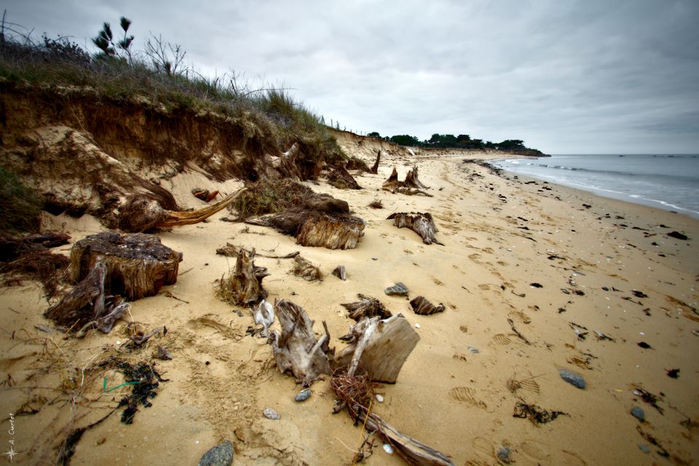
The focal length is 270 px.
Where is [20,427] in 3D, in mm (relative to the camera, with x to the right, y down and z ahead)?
(-1737, 1023, 1439)

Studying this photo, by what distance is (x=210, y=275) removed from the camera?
10.1ft

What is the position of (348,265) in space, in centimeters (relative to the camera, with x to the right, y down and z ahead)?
(-2, 45, 382)

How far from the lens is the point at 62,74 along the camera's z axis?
4613 millimetres

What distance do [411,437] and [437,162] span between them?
3094 centimetres

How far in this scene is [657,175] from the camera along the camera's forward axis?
2516 cm

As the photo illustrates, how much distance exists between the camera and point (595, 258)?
5551 mm

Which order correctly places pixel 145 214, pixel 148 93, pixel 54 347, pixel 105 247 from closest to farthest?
pixel 54 347, pixel 105 247, pixel 145 214, pixel 148 93

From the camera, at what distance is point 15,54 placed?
4781 mm

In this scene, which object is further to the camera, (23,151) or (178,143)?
(178,143)

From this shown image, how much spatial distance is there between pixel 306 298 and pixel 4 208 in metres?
3.61

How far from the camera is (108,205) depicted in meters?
4.02

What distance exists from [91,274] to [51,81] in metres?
4.31

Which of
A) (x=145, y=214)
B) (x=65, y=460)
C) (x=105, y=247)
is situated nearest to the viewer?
(x=65, y=460)

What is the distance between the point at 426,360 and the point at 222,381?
1.64m

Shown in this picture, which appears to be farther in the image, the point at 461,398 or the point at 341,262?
the point at 341,262

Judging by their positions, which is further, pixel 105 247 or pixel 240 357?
pixel 105 247

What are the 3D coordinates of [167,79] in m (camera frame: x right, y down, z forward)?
(-4.19, -3.53, 6.29)

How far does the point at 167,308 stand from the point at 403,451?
223 cm

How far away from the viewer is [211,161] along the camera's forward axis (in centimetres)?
630

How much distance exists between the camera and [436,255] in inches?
182

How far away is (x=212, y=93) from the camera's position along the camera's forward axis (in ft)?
23.8

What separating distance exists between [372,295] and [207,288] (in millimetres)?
1796
